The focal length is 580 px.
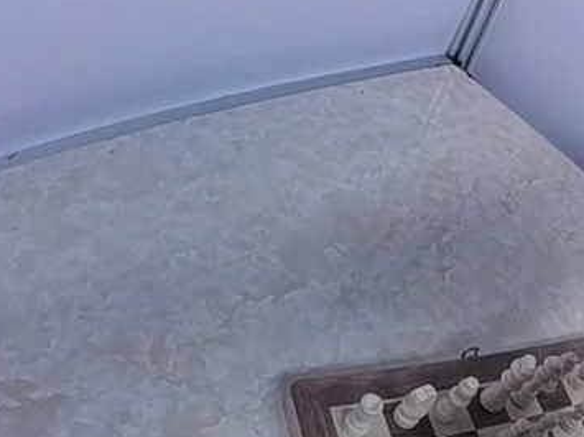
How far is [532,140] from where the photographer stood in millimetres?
691

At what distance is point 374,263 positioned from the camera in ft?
1.558

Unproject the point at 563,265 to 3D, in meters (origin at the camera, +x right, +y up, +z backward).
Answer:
(0.267, -0.045, -0.530)

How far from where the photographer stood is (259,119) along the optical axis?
0.581m

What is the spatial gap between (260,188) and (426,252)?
0.510 ft

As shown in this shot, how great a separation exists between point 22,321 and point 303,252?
22.2 cm

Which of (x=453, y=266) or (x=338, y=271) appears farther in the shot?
(x=453, y=266)

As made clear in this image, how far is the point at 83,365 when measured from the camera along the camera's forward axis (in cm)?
35.3

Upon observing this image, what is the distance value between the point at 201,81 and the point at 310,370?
1.118 feet

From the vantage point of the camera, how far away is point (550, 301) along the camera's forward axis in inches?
19.28

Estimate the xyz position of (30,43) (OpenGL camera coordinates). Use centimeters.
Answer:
(-22.0, 14.8, -44.2)

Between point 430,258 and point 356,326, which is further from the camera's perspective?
point 430,258

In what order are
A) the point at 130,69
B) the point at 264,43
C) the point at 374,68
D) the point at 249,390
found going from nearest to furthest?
the point at 249,390 < the point at 130,69 < the point at 264,43 < the point at 374,68

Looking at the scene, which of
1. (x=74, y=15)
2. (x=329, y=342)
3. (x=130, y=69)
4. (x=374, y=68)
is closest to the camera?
(x=329, y=342)

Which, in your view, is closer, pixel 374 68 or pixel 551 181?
pixel 551 181

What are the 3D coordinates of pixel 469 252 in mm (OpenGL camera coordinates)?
(161, -30, -511)

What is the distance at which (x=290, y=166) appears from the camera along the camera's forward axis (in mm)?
538

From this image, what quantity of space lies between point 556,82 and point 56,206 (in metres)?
0.659

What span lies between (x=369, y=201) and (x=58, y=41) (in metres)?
0.313

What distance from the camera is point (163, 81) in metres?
0.564

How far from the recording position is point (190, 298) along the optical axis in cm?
40.9

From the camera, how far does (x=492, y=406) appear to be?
362mm

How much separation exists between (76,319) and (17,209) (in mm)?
118
